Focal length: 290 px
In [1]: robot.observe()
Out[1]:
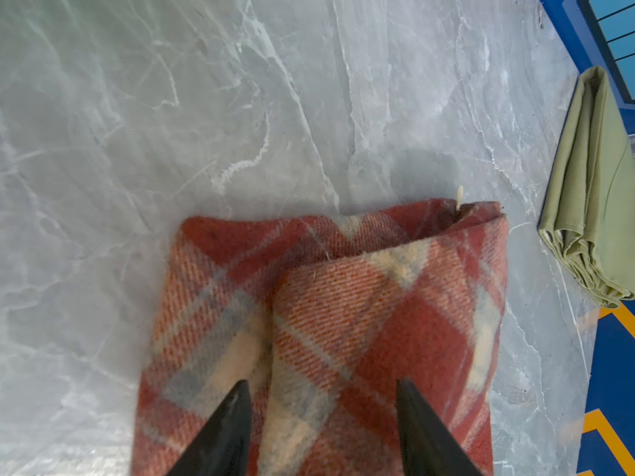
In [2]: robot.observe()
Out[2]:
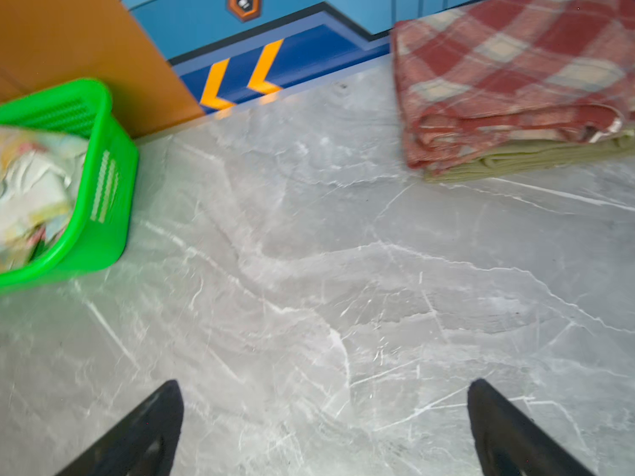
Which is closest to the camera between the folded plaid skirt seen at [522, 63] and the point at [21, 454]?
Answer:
the folded plaid skirt seen at [522, 63]
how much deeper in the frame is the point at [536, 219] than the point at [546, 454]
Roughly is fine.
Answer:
23 cm
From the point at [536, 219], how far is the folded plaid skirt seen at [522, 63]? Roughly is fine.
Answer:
15 cm
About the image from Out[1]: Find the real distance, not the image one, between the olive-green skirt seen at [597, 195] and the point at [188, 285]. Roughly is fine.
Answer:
38 cm
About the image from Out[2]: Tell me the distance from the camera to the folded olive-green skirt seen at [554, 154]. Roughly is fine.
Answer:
29 cm
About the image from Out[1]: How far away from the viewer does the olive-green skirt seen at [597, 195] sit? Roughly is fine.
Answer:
29 cm
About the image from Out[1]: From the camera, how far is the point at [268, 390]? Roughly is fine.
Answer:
12 cm
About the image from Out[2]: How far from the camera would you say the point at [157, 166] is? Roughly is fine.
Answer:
44 cm
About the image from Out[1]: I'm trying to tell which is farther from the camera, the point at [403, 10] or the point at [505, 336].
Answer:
the point at [505, 336]
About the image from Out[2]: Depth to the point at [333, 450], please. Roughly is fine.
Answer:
26 cm
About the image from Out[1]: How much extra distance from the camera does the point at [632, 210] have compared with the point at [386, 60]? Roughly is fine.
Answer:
19 cm
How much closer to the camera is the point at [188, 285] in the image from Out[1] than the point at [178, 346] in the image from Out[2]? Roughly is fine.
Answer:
23 cm
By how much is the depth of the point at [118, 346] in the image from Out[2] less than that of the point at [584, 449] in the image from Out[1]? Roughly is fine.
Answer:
8 cm
